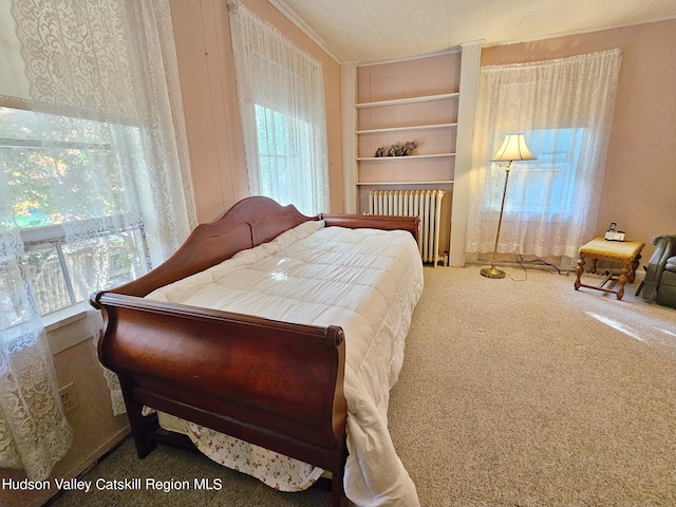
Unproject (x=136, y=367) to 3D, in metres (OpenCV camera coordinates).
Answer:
(-0.73, 0.41, 1.10)

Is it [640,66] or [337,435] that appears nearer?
[337,435]

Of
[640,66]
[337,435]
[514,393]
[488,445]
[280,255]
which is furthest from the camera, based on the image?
[640,66]

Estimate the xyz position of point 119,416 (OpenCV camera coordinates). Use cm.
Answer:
(-101, 76, 141)

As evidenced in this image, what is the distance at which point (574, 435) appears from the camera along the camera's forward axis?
137cm

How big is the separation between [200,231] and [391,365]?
123 cm

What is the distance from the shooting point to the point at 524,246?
357 cm

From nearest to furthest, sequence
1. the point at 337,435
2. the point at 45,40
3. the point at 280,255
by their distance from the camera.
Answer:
the point at 337,435
the point at 45,40
the point at 280,255

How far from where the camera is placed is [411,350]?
206 centimetres

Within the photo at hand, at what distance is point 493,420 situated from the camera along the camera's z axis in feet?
4.80

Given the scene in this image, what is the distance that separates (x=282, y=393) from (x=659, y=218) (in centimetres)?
410

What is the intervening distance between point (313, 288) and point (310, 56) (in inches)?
95.6

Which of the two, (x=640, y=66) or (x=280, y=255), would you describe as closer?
(x=280, y=255)

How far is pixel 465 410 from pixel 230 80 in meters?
2.40

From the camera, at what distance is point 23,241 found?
1.04 m

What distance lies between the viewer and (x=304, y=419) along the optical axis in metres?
0.86

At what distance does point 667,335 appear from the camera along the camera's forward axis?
2.12 metres

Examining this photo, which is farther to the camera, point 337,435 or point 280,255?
point 280,255

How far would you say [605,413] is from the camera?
4.86 feet

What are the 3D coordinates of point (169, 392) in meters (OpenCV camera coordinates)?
(-0.62, 0.51, 1.12)

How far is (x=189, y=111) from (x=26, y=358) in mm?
1380

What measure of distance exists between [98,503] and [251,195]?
175 cm

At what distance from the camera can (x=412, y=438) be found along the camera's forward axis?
4.53 ft
